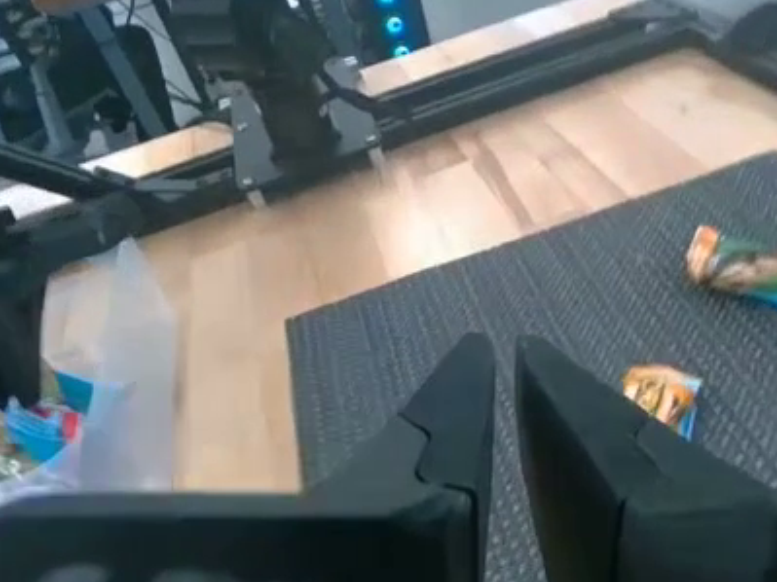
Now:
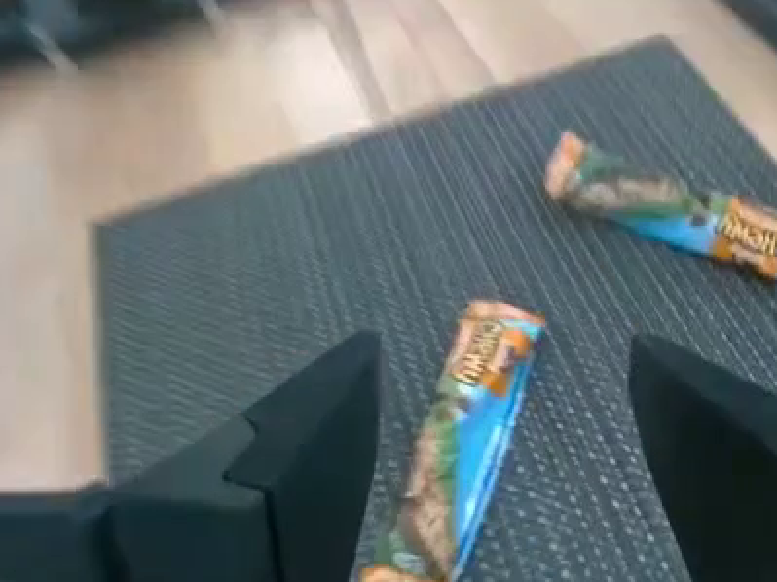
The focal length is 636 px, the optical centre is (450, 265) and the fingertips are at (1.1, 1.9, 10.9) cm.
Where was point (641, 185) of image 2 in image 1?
out of view
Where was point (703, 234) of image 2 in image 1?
out of view
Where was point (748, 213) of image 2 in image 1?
out of view
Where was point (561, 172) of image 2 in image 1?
[699, 257]
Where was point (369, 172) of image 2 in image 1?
[522, 269]
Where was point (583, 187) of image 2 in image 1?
[722, 268]
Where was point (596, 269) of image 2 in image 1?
[745, 339]
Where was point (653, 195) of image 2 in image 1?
out of view
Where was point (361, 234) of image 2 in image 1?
[519, 317]
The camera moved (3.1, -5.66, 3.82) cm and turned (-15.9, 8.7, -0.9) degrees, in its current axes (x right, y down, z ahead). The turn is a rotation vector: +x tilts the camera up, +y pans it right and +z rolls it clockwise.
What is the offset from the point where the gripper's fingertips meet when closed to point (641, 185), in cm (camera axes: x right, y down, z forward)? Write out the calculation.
Same point in image 1: out of view, so can't triangulate
Estimated depth ≈ 30.8 cm
Right of the camera = (x - centre x) * depth / focal length = (641 - 450) * 30.8 / 636 = 9.2 cm
Down from the camera = (y - centre y) * depth / focal length = (185 - 265) * 30.8 / 636 = -3.9 cm
Offset = (right, down, depth) - fingertips = (9.2, -3.9, 30.8) - (1.1, 1.9, 10.9) = (8.1, -5.8, 19.9) cm
If I closed now, would that point be between the fingertips? no
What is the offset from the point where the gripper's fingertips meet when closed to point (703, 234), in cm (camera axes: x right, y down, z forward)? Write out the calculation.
Same point in image 1: out of view, so can't triangulate
Estimated depth ≈ 29.9 cm
Right of the camera = (x - centre x) * depth / focal length = (703 - 450) * 29.9 / 636 = 11.9 cm
Down from the camera = (y - centre y) * depth / focal length = (234 - 265) * 29.9 / 636 = -1.5 cm
Offset = (right, down, depth) - fingertips = (11.9, -1.5, 29.9) - (1.1, 1.9, 10.9) = (10.8, -3.4, 19.0) cm
If I closed now, would that point be between the fingertips? no
